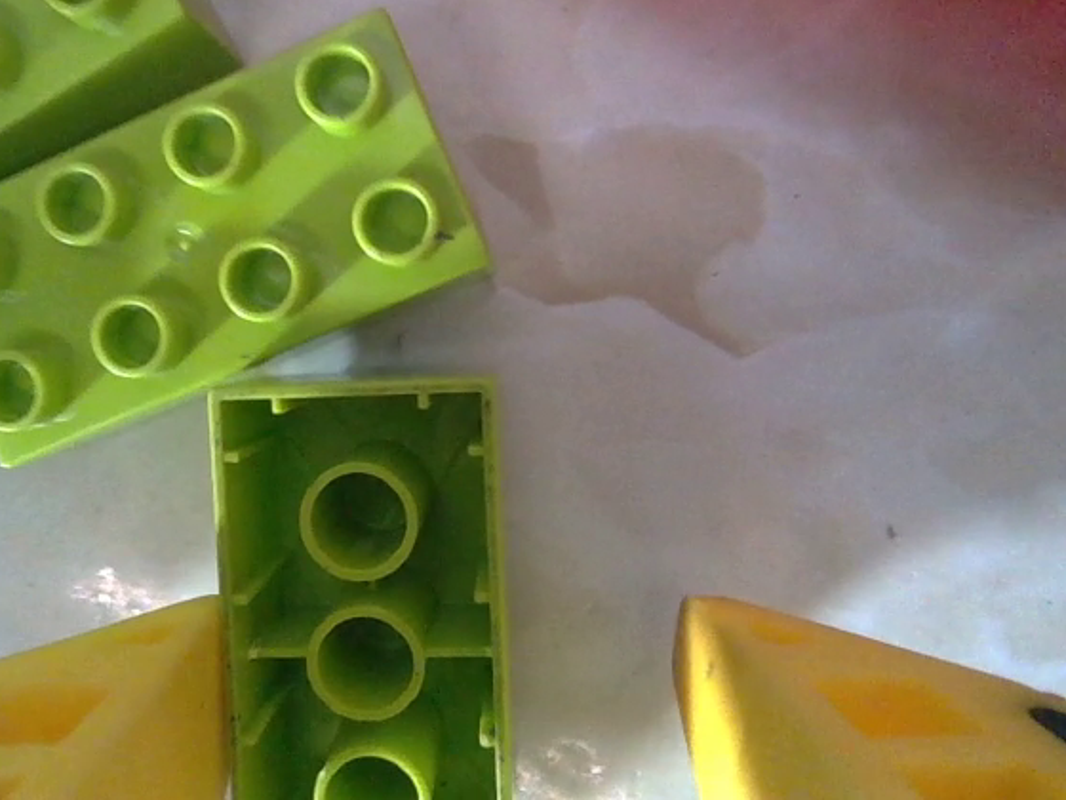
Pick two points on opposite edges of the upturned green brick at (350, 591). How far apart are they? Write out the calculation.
Physical size ≈ 3.3 cm
Edge pixels: (219, 597), (505, 586)
Size in pixels = √((505 - 219)² + (597 - 586)²) = 286 px
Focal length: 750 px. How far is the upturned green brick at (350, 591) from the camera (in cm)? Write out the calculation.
Distance = focal length · physical size / size in pixels = 750 · 3.3 / 286 = 8.7 cm
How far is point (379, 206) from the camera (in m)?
0.083
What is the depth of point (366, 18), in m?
0.084
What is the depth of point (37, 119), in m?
0.088
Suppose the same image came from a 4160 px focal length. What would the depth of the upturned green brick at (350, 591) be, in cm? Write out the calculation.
Distance = focal length · physical size / size in pixels = 4160 · 3.3 / 286 = 48.0 cm
